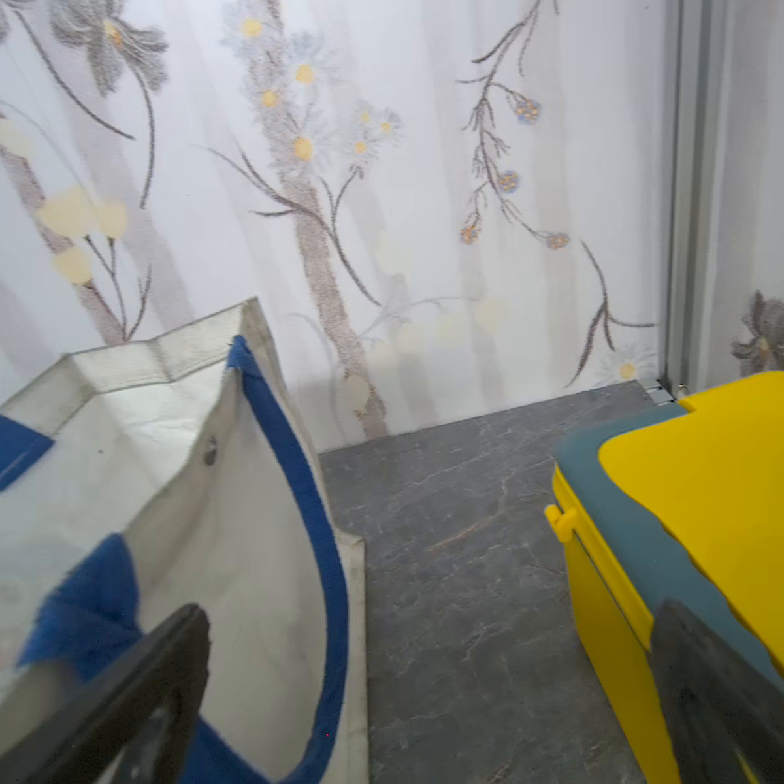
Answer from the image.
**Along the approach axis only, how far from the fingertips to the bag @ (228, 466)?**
0.104 m from the fingertips.

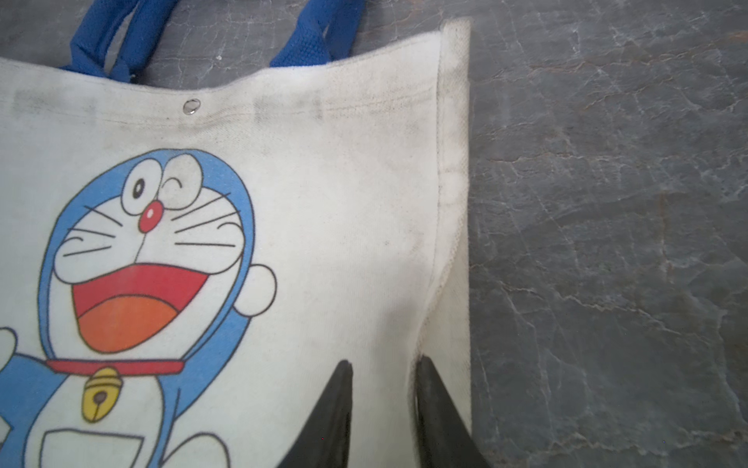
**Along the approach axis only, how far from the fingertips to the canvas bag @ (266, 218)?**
0.059 m from the fingertips.

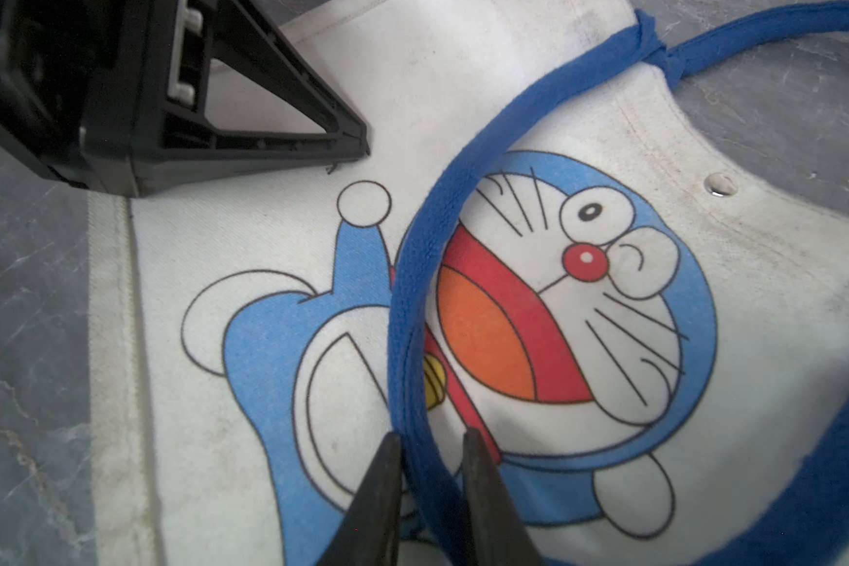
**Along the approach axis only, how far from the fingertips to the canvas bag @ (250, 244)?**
0.057 m from the fingertips.

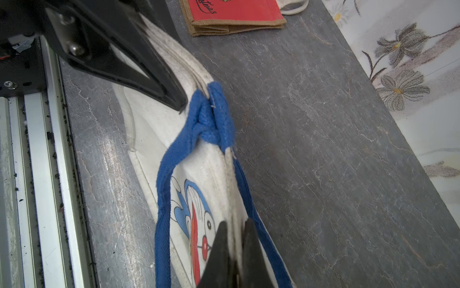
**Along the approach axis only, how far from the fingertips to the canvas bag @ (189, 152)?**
0.025 m from the fingertips.

